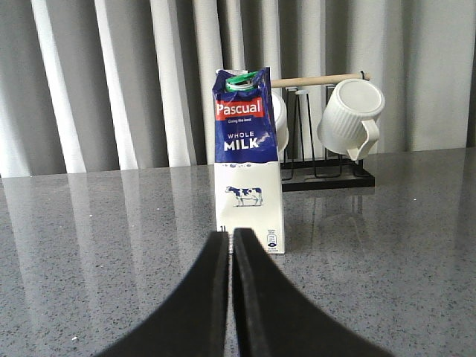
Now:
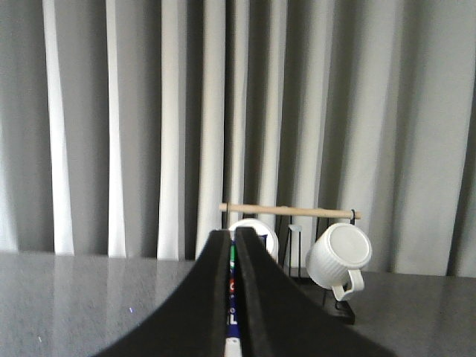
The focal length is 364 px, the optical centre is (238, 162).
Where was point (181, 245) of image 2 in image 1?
[190, 150]
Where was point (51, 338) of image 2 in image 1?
[70, 224]
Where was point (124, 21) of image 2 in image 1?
out of view
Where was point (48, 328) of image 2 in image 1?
[67, 218]
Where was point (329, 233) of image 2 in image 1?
[338, 89]
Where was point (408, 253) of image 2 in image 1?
[425, 128]
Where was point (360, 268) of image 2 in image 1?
[374, 119]
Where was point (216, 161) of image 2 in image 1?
[214, 52]
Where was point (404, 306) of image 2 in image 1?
[424, 169]
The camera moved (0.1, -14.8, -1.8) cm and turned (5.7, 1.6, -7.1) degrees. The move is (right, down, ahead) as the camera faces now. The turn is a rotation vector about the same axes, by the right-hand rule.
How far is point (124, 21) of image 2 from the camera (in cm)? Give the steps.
Same point in image 1: out of view, so can't triangulate
Estimated depth: about 72.0 cm
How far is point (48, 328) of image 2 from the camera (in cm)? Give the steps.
Same point in image 1: (67, 218)
Lens distortion: small
With the camera's turn undone = (67, 218) rotated by (-5.7, -1.6, 7.1) degrees = (43, 234)
Shift in y = 234 - 328 = -94 px
Pixels from centre = 234 - 162 = 72 px
Depth = (focal length * move down - pixels from centre * move ahead) / shift = (364 * (-14.8) - 72 * (-1.8)) / (-94) = (-5387.2 - (-129.6)) / (-94) = -5257.6 / (-94) = 55.9 cm
